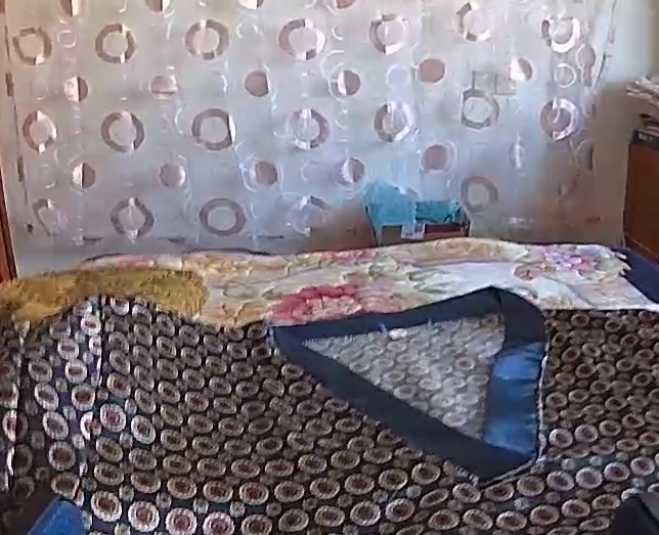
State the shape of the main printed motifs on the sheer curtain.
The motifs on the curtain are round, made up of rings and discs.

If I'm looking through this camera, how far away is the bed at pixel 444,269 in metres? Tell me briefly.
Approximately 1.45m.

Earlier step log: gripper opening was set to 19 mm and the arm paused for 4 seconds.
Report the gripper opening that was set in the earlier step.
The gripper opening was set to 19 mm.

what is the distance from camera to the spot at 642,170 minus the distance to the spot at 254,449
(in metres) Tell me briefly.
Estimated 1.76m.

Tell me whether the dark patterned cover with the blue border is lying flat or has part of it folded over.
Part of the cover is folded over, showing its lighter side.

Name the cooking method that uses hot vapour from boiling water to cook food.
Steaming

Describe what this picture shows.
A bed with a dark circle-patterned cover and a floral blanket stands in front of a sheer curtain printed with rings, with a teal cloth draped over something behind it.

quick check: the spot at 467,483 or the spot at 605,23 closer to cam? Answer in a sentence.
It's the spot at 467,483.

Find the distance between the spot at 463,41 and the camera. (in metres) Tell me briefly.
Roughly 2.05m.

